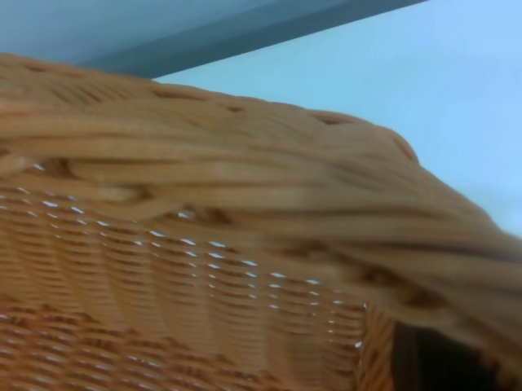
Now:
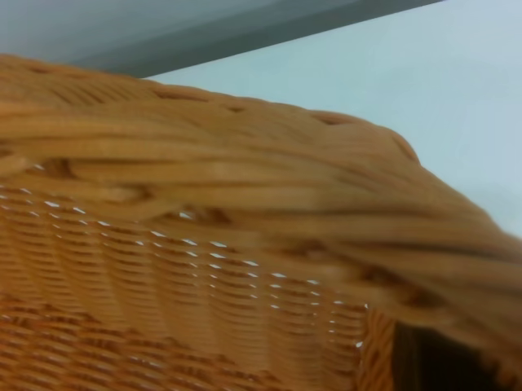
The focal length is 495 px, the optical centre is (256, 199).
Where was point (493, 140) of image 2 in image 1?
[466, 138]
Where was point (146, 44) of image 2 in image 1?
[120, 52]
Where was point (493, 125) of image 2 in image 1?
[466, 123]
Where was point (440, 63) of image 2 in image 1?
[412, 63]
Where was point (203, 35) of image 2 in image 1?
[177, 42]
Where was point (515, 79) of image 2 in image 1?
[485, 77]
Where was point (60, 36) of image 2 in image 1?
[32, 47]
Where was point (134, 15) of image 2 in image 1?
[107, 24]
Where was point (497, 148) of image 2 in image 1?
[471, 146]
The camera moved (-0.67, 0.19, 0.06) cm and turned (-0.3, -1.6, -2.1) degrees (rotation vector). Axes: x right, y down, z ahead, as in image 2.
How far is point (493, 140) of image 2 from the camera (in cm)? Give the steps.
Same point in image 1: (466, 138)
Lens distortion: small
With the camera's turn undone = (466, 138) rotated by (0.3, 1.6, 2.1) degrees = (485, 143)
Shift in x = 485 − 493 = -8 px, too small to triangulate
Depth by eye ≈ 49.2 cm
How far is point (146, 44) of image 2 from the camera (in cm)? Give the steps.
Same point in image 1: (120, 52)
Lens distortion: small
With the camera's turn undone = (120, 52) rotated by (0.3, 1.6, 2.1) degrees = (140, 46)
Shift in x = 140 − 146 = -6 px, too small to triangulate
Depth by eye ≈ 57.6 cm
